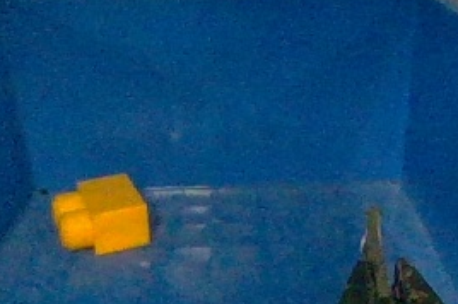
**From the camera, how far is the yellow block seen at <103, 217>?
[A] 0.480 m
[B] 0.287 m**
A

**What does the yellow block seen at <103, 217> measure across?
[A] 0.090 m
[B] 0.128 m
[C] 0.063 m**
C

